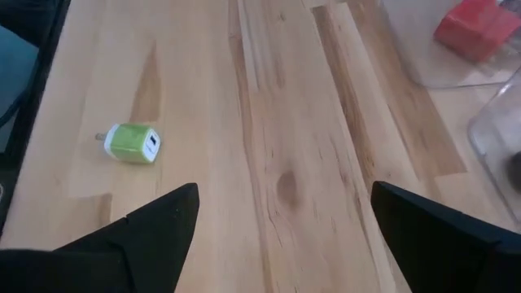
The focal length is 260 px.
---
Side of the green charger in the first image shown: left.
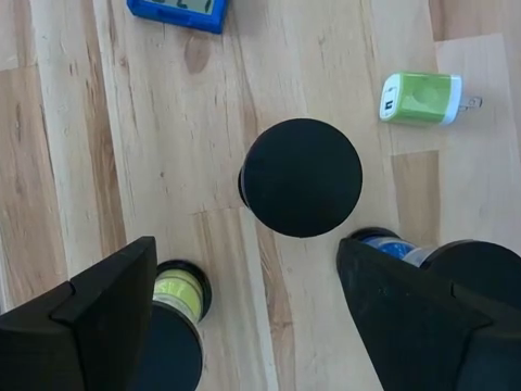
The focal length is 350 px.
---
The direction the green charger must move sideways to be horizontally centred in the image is left.
